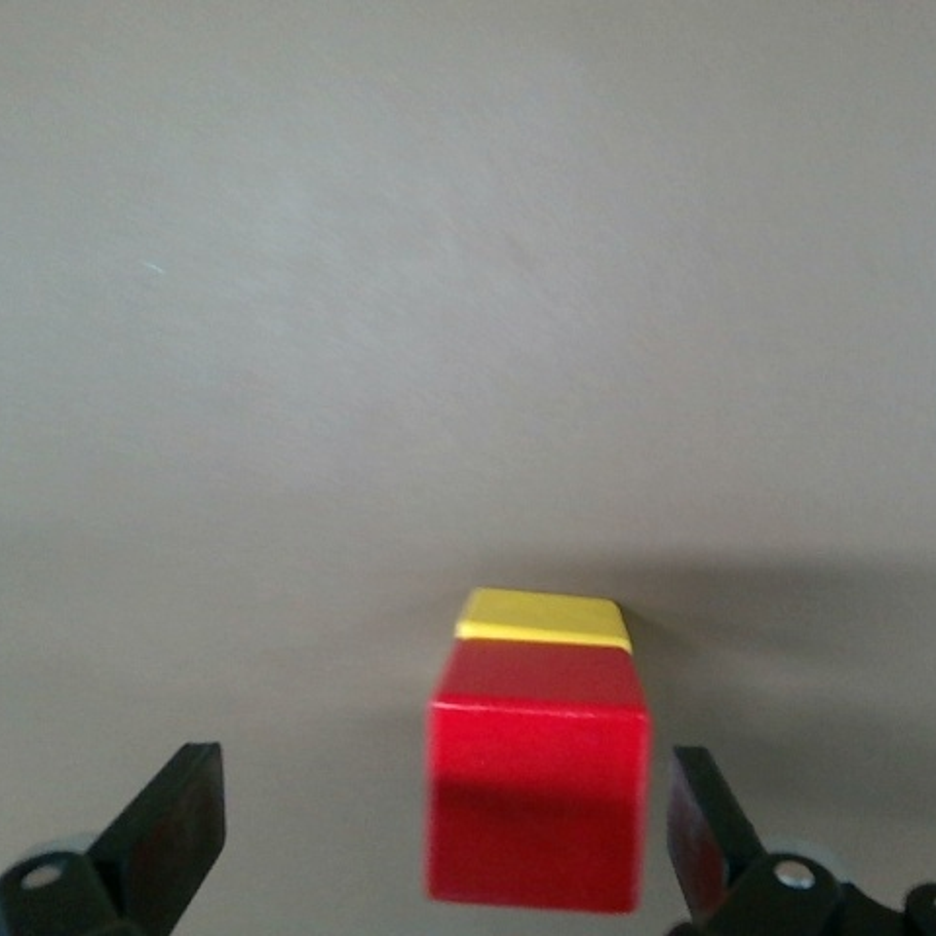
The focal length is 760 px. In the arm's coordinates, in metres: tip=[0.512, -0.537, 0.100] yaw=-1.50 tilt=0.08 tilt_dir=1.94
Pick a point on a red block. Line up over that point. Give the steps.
Red block: pixel (539, 726)
Spot straight below the gripper: (455, 737)
Offset right in the image ~ 0.020 m
Offset up in the image ~ 0.003 m
Image right, in the arm's axes = (cos(yaw), sin(yaw)) = (cos(-1.50), sin(-1.50)) = (0.071, -0.997)
Image up, in the arm's axes = (-sin(yaw), cos(yaw)) = (0.997, 0.071)
Move = offset right * image right + offset up * image up = 0.020 * (0.071, -0.997) + 0.003 * (0.997, 0.071) = (0.004, -0.020) m
Goal = tip + move = (0.512, -0.537) + (0.004, -0.020) = (0.516, -0.557) m
Distance to move = sqrt(0.004**2 + (-0.020)**2) = 0.02040 m
Lined up before moving (within 0.02 m)? 0.02040 >= 0.02, so no
